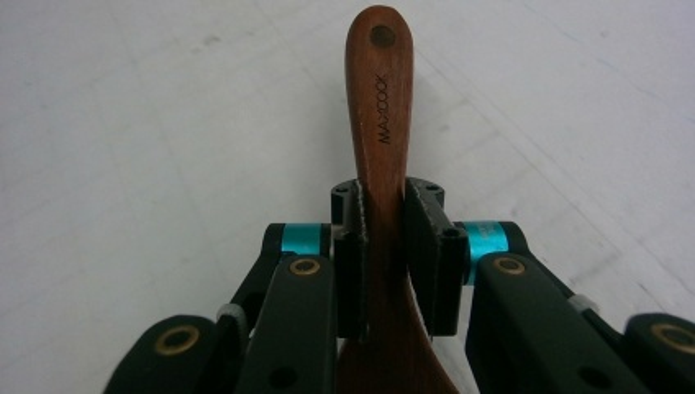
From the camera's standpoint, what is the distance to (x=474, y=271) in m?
0.077

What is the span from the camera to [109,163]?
15.6cm

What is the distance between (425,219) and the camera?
0.272 feet

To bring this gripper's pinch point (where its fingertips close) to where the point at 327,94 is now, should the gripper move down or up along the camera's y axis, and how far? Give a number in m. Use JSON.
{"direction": "up", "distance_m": 0.054}

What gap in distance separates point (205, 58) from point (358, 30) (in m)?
0.102

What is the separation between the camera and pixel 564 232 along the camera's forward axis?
12.0cm

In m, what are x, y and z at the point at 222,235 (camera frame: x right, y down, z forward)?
(-0.048, 0.015, 0.135)

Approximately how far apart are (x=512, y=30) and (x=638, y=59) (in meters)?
0.052

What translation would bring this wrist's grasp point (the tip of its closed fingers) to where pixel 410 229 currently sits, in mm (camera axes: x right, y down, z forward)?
(7, 0, -19)

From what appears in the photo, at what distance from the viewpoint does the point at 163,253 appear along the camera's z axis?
13.4 centimetres

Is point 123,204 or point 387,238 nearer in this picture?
point 387,238

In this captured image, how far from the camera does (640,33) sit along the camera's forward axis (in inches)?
6.01

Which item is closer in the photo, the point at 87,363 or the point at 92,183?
the point at 87,363

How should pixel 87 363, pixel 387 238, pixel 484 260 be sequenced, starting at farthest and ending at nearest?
1. pixel 87 363
2. pixel 387 238
3. pixel 484 260

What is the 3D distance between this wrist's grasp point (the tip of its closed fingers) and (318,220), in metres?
0.028

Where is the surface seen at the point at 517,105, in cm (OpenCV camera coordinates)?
(6.9, -3.7, 14.4)

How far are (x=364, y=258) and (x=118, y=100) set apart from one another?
160 mm

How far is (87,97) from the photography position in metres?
0.175

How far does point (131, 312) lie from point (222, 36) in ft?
0.449

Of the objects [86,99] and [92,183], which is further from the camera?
[86,99]

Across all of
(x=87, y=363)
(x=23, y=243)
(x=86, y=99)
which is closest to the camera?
(x=87, y=363)

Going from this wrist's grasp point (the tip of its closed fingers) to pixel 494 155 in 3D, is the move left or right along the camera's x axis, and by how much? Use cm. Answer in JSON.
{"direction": "right", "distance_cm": 4.7}

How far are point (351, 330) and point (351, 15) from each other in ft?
0.512

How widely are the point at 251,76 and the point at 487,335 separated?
15.1cm

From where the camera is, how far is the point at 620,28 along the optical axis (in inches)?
6.11

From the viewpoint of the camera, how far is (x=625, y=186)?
12.5 cm

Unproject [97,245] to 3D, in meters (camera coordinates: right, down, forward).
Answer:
(-0.099, 0.019, 0.139)
